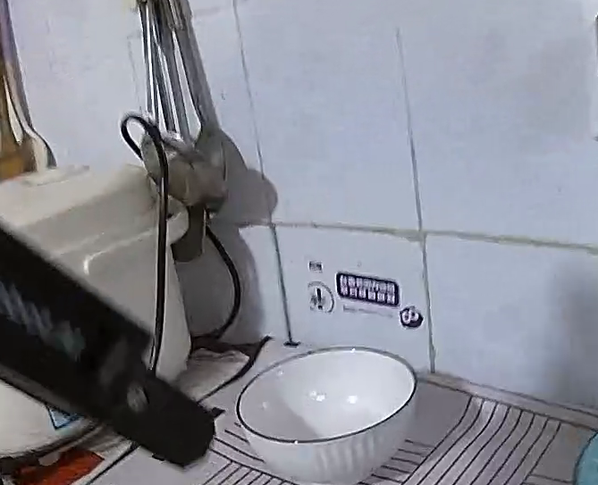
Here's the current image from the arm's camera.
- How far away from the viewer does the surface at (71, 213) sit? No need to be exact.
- 49cm
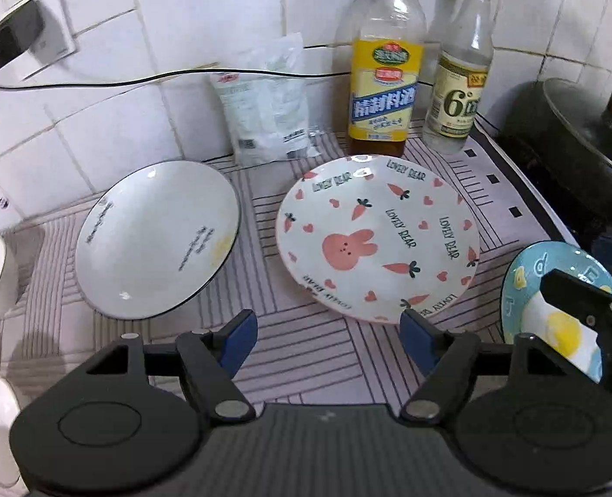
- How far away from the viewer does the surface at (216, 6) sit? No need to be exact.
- 22cm
